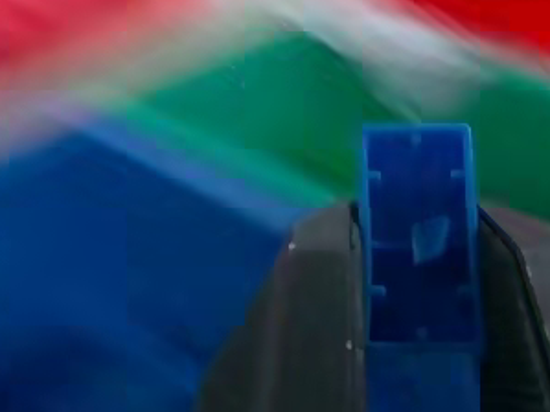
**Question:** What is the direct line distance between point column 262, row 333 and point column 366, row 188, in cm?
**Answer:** About 3.0 centimetres

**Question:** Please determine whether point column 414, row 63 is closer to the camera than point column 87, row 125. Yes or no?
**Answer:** No

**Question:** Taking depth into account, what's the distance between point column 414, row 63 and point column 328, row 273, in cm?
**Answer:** About 22.9 centimetres

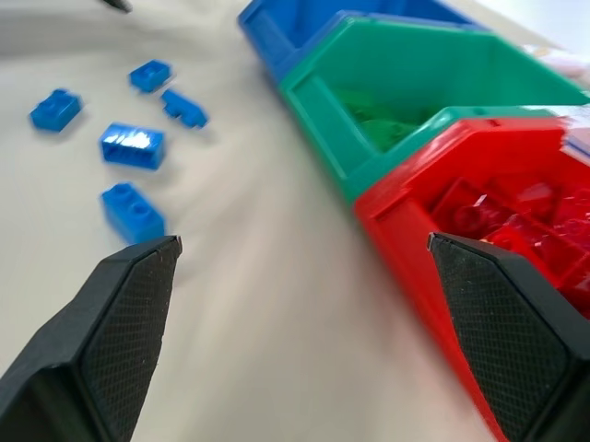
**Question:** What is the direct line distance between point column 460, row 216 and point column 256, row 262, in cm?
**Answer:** About 10.7 centimetres

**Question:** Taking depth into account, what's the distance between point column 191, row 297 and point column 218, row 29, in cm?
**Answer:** About 30.4 centimetres

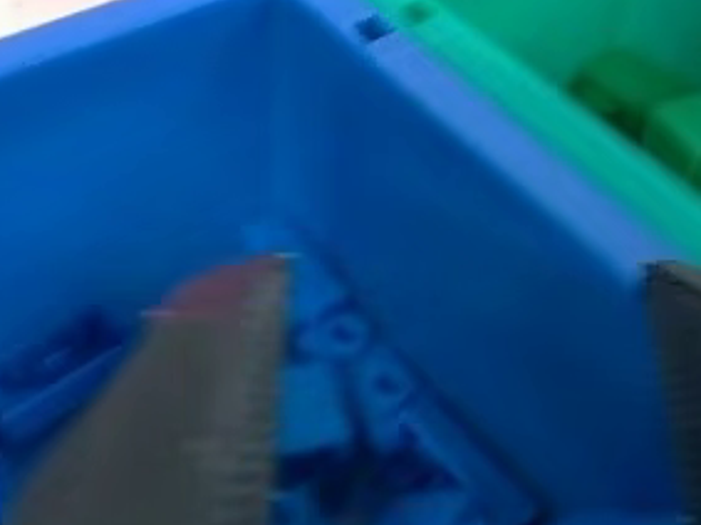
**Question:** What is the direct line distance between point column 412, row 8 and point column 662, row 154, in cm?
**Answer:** About 8.7 centimetres

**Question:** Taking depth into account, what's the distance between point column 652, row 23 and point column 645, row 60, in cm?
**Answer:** About 1.1 centimetres

